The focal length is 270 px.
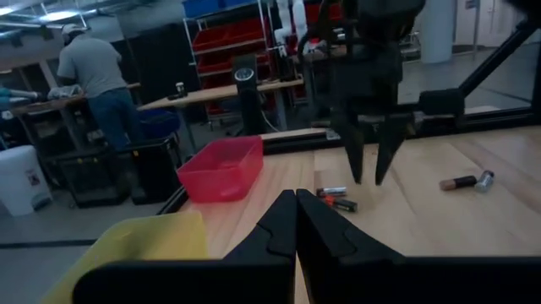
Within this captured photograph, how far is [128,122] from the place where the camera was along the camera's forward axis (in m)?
2.630

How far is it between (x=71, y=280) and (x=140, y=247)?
8.7 cm

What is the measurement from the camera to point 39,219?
2518 millimetres

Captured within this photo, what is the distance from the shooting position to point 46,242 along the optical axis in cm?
210.9

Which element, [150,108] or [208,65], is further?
[208,65]

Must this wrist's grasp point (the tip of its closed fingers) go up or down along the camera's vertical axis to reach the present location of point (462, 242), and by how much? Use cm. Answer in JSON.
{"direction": "down", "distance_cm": 8.2}

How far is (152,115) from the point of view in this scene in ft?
11.188

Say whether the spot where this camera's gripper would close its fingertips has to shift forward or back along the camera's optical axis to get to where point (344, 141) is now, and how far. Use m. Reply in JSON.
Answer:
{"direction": "forward", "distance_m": 0.221}

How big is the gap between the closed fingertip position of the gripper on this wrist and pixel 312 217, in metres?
0.030

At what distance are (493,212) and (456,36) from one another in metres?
5.226

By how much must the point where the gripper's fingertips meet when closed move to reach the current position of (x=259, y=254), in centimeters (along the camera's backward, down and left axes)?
(5.1, 0.2, 1.3)

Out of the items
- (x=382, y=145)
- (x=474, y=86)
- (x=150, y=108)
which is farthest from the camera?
(x=150, y=108)

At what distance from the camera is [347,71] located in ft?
0.946

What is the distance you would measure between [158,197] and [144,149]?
1.497ft

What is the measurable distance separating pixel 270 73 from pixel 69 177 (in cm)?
247.3

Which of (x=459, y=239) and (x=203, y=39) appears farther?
(x=203, y=39)

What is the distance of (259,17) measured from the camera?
3.696 m

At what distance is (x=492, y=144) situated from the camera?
20.44 inches

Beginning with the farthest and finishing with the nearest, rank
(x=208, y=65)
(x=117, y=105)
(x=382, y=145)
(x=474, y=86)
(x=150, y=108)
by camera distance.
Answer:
(x=208, y=65) → (x=150, y=108) → (x=117, y=105) → (x=474, y=86) → (x=382, y=145)

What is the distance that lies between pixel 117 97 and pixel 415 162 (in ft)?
8.668

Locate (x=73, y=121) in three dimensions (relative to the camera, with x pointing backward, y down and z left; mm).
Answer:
(-3023, -372, 2220)

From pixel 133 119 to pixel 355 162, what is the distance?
2.762 meters

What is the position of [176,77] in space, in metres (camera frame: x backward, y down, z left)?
(-4.081, -1.156, 1.436)

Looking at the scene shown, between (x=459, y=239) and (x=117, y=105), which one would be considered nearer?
(x=459, y=239)

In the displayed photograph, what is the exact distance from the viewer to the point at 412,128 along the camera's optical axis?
0.980ft

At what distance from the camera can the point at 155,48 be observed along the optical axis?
158.91 inches

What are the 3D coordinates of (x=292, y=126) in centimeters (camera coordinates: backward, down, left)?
(-331.9, -34.2, -23.8)
